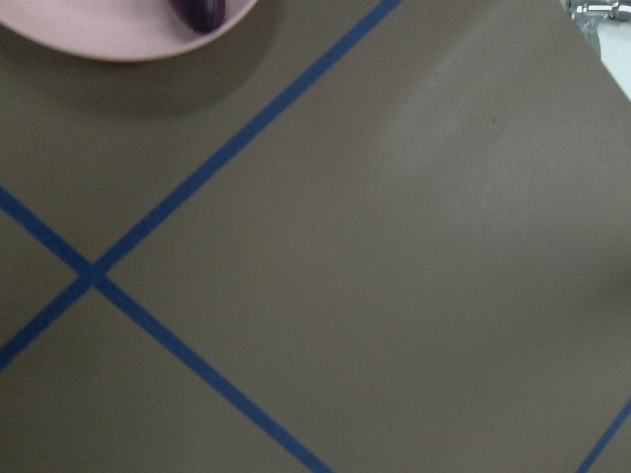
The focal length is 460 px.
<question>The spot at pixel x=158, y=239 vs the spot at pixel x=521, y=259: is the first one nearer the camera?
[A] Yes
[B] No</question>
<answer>[A]</answer>
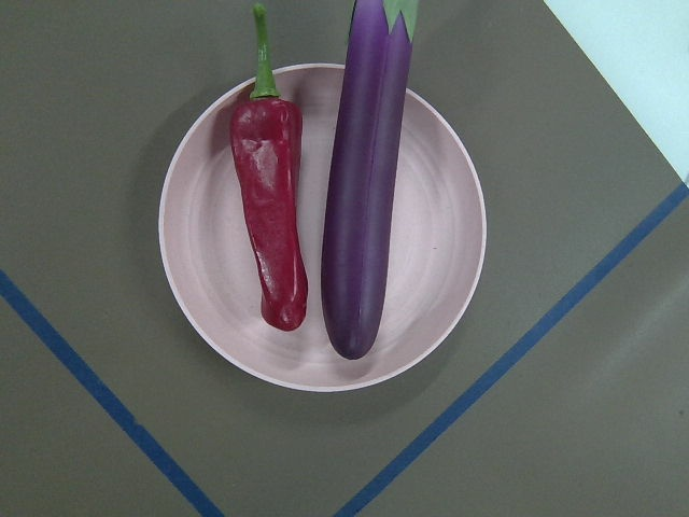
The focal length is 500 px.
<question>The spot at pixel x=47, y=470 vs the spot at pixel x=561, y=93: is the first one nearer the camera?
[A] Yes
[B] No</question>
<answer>[A]</answer>
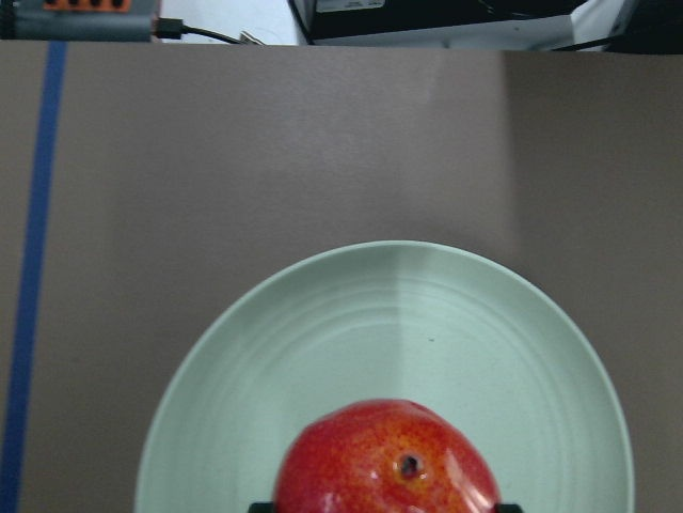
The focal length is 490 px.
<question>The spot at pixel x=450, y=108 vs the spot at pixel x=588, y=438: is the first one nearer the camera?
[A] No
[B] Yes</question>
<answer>[A]</answer>
